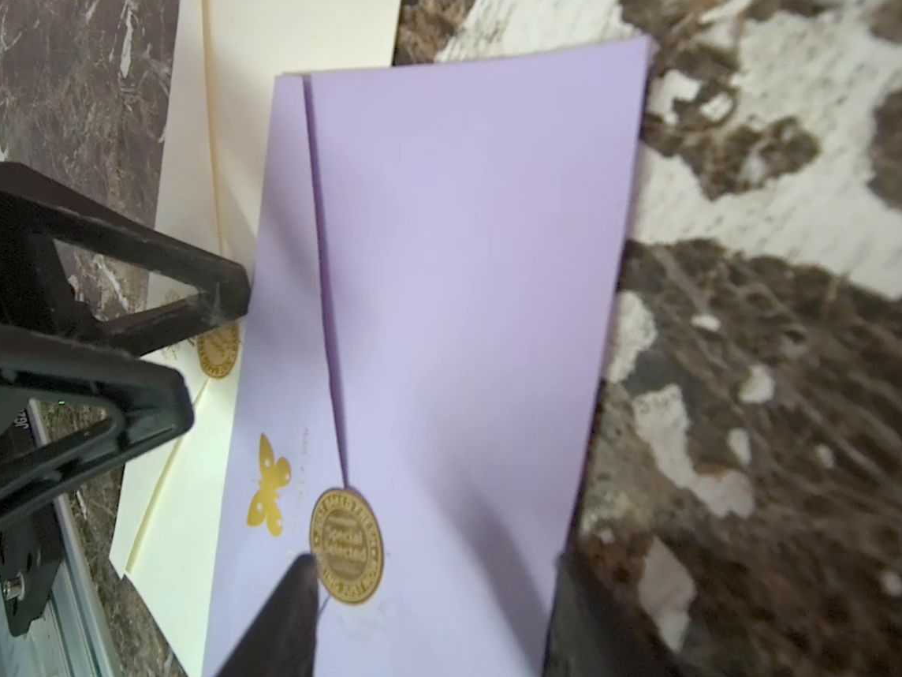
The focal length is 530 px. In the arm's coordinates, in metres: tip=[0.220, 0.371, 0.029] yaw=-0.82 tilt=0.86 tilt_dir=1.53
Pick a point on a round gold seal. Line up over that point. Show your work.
Round gold seal: pixel (344, 529)
Spot straight below the gripper: (485, 558)
Error right in the picture ≈ -0.042 m
Error up in the picture ≈ -0.003 m
Picture right, in the arm's axes = (cos(yaw), sin(yaw)) = (cos(-0.82), sin(-0.82)) = (0.682, -0.731)
Picture up, in the arm's axes = (-sin(yaw), cos(yaw)) = (0.731, 0.682)
Move = error right × picture right + error up × picture up = -0.042 × (0.682, -0.731) + (-0.003) × (0.731, 0.682) = (-0.031, 0.029) m
Target = tip + move = (0.220, 0.371) + (-0.031, 0.029) = (0.189, 0.400) m
Distance to move = √((-0.031)² + 0.029²) = 0.042 m
Already lined up (within 0.02 m)? 0.042 ≥ 0.02, so no
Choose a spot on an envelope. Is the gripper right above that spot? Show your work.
Envelope: pixel (449, 177)
Spot straight below the gripper: (485, 558)
Error right in the picture ≈ -0.006 m
Error up in the picture ≈ 0.074 m
Picture right, in the arm's axes = (cos(yaw), sin(yaw)) = (cos(-0.82), sin(-0.82)) = (0.682, -0.731)
Picture up, in the arm's axes = (-sin(yaw), cos(yaw)) = (0.731, 0.682)
Move = error right × picture right + error up × picture up = -0.006 × (0.682, -0.731) + 0.074 × (0.731, 0.682) = (0.050, 0.055) m
Target = tip + move = (0.220, 0.371) + (0.050, 0.055) = (0.270, 0.426) m
Distance to move = √(0.050² + 0.055²) = 0.074 m
Lined up (within 0.02 m)? 0.074 ≥ 0.02, so no
